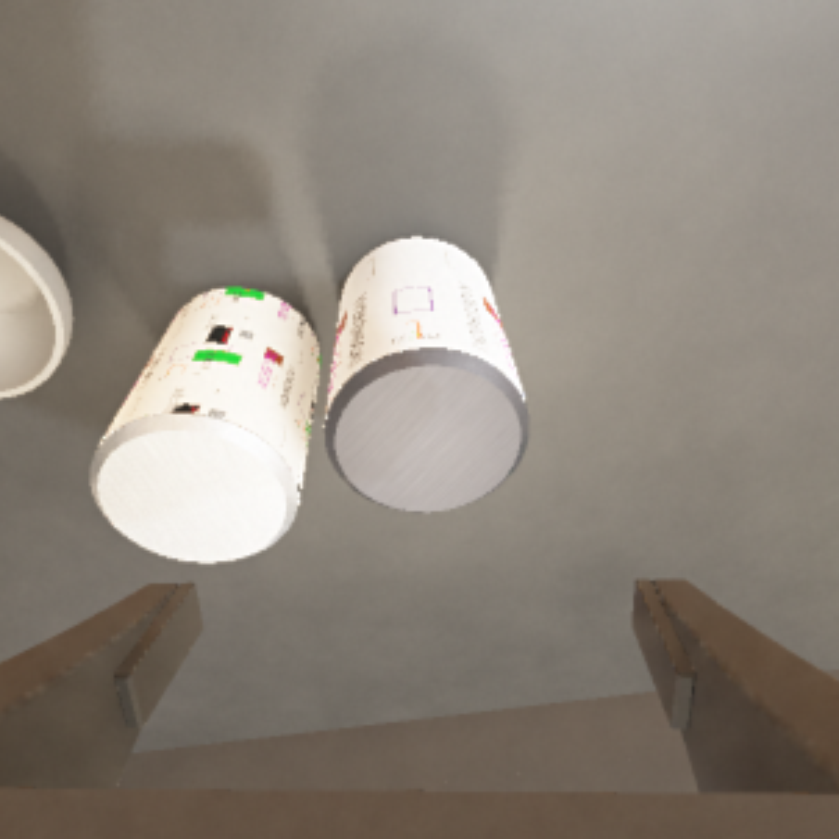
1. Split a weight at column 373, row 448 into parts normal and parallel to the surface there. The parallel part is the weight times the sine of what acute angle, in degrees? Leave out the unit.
0
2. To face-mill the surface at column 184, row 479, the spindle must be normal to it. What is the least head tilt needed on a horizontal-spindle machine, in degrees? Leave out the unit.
90
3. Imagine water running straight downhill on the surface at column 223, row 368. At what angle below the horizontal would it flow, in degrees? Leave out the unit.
90
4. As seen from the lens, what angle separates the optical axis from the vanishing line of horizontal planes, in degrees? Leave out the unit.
54
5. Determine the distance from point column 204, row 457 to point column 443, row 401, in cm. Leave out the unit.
9
